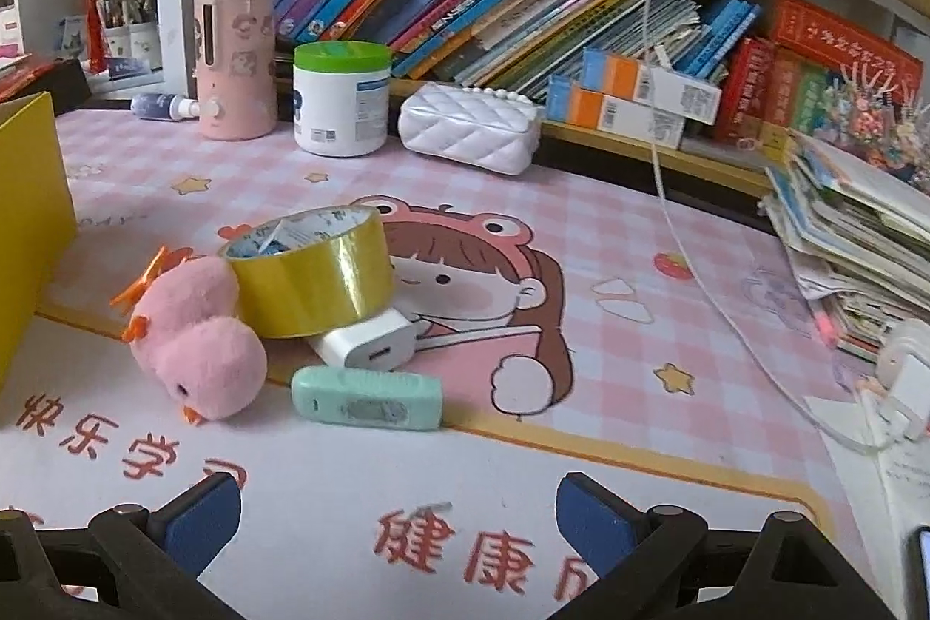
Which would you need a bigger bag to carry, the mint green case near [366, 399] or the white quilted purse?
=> the white quilted purse
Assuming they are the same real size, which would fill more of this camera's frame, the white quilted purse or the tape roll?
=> the tape roll
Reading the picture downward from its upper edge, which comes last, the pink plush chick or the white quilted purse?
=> the pink plush chick
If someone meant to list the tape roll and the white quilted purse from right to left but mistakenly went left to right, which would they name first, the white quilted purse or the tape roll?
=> the tape roll
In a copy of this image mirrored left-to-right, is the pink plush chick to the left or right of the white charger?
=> right
